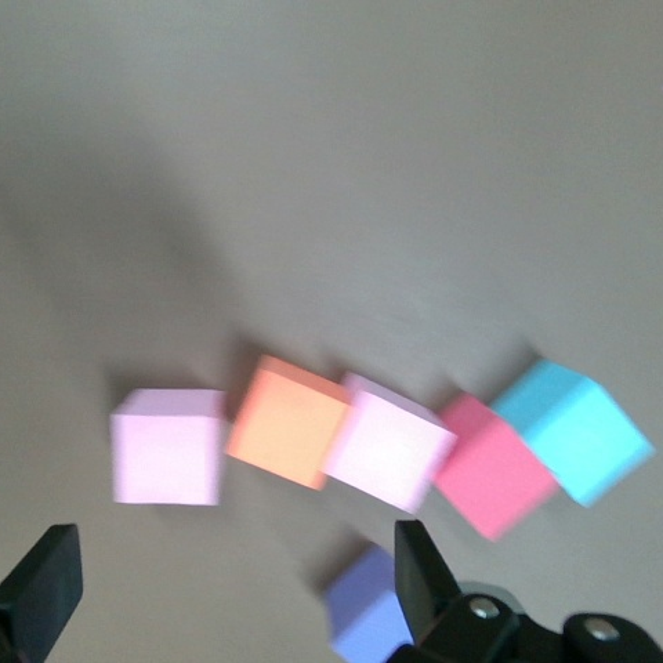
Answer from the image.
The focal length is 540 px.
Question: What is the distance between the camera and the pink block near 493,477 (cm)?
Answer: Roughly 34.2 cm

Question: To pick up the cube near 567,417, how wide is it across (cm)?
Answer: Roughly 5.8 cm

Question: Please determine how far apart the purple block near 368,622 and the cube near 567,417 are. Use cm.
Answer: Roughly 18.7 cm

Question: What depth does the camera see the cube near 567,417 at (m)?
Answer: Roughly 0.335 m

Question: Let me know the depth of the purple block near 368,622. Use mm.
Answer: Roughly 356 mm

